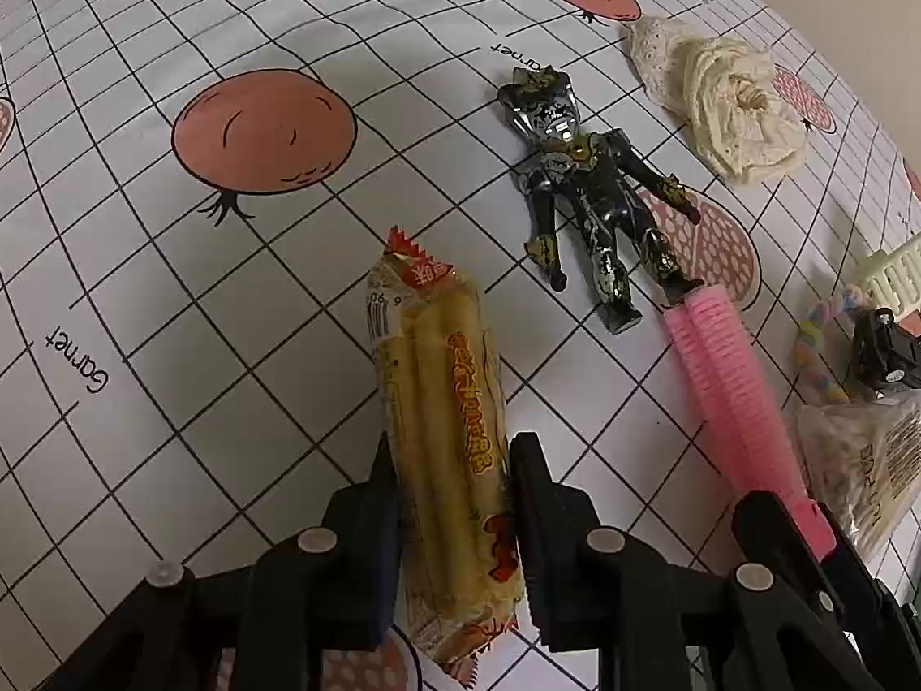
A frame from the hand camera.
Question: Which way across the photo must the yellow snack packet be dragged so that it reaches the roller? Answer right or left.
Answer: right

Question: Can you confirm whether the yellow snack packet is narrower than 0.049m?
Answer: Yep.

